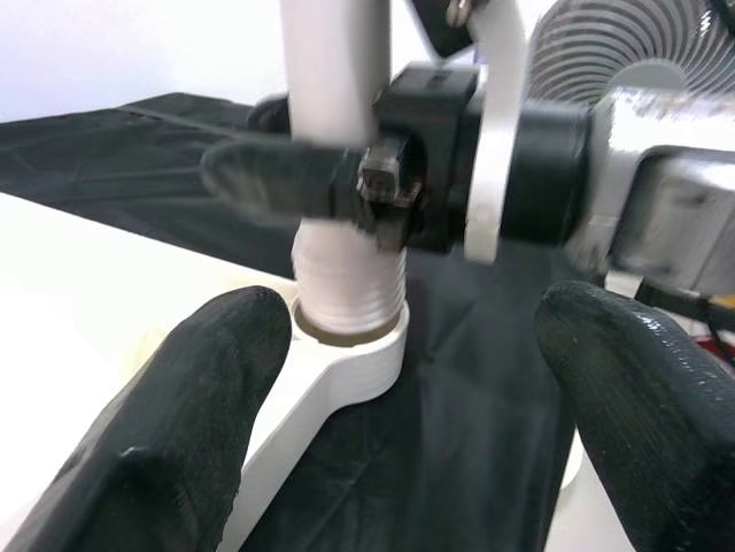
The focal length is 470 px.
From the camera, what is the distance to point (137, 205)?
44.0 centimetres

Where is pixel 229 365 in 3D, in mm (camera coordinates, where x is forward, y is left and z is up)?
(73, 22, -14)

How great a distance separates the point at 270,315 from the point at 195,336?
0.020m

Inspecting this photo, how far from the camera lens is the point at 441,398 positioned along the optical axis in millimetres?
261

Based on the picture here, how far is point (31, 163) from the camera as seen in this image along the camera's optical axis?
1.659 feet

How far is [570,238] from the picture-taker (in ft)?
0.457

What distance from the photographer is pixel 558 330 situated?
0.090m

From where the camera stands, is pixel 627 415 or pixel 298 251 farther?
pixel 298 251

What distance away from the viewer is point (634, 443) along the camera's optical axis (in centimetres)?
6.8

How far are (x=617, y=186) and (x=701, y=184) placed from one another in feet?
0.060

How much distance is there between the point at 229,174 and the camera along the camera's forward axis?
151 millimetres

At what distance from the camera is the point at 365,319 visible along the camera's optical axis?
0.794 feet

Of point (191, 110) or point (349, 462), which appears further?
point (191, 110)

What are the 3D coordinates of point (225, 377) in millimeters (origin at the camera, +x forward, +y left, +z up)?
(70, 22, -15)

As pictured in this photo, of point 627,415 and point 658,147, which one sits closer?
point 627,415

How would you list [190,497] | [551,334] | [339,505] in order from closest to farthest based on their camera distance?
[190,497] < [551,334] < [339,505]

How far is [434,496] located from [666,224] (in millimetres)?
156

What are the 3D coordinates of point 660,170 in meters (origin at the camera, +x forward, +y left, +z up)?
(0.119, -0.074, 0.027)

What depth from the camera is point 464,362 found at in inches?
11.07

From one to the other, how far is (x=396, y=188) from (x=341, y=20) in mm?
64

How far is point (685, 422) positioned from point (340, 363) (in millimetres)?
187

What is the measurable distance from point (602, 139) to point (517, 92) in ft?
0.086

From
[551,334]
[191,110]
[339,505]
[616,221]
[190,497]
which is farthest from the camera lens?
[191,110]
